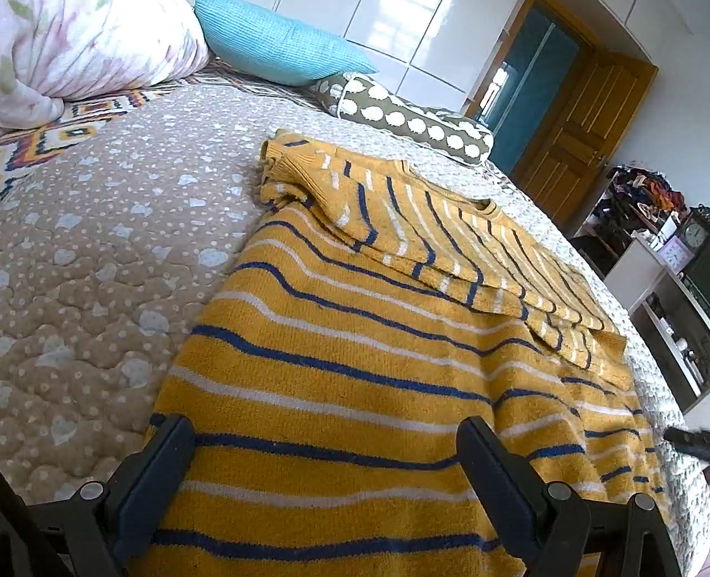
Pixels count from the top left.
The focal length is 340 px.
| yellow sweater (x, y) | (329, 372) |
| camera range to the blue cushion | 0.55 m |
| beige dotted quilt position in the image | (69, 284) |
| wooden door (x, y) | (579, 133) |
